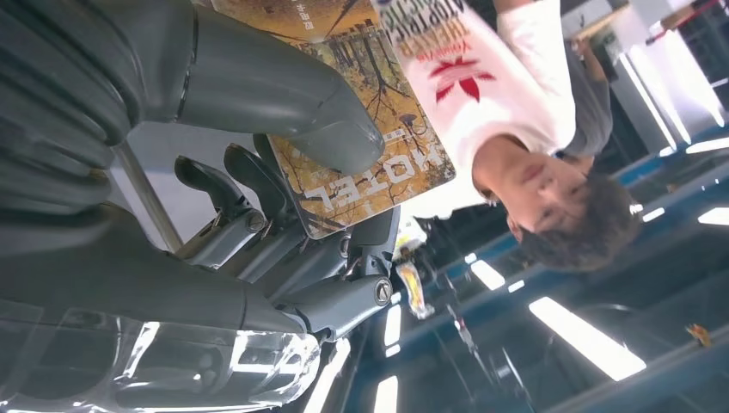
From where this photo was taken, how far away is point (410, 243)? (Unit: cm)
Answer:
203.1
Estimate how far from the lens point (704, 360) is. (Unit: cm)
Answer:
185.9
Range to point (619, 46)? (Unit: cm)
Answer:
258.9
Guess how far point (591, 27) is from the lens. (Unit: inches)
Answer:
95.4
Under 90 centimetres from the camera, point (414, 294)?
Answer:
No.
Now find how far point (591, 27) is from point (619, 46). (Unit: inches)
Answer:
13.5
